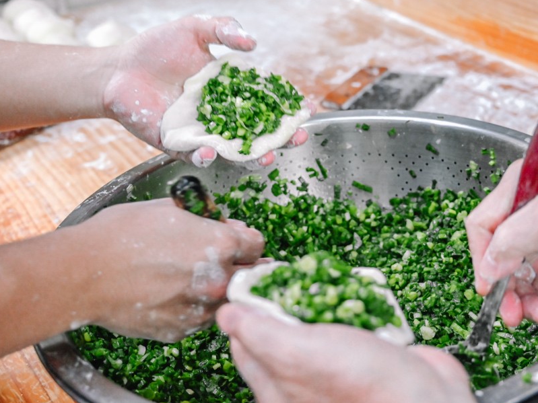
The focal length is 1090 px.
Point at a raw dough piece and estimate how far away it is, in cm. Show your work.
Pixel: (279, 313)
Edge pixels: (229, 282), (406, 319)
Size in the image = sqrt((406 - 229)**2 + (319 - 282)**2) = 181 px
True size ~ 10.8 cm
Distance = focal length * true size / size in the image = 1090 * 10.8 / 181 = 65.0 cm
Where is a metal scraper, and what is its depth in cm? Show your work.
Pixel: (382, 90)
Edge pixels: (324, 98), (442, 82)
Size in the image = sqrt((442 - 324)**2 + (98 - 82)**2) = 119 px
True size ~ 13.2 cm
Distance = focal length * true size / size in the image = 1090 * 13.2 / 119 = 120.9 cm
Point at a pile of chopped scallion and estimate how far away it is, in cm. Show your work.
Pixel: (246, 103)
Edge pixels: (197, 110), (303, 97)
Size in the image = sqrt((303 - 197)**2 + (110 - 97)**2) = 107 px
True size ~ 8.2 cm
Distance = focal length * true size / size in the image = 1090 * 8.2 / 107 = 83.5 cm
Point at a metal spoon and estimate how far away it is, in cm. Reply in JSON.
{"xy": [528, 188], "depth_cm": 69.8}
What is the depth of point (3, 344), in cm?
67.7
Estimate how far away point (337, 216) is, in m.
0.894
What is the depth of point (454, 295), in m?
0.807
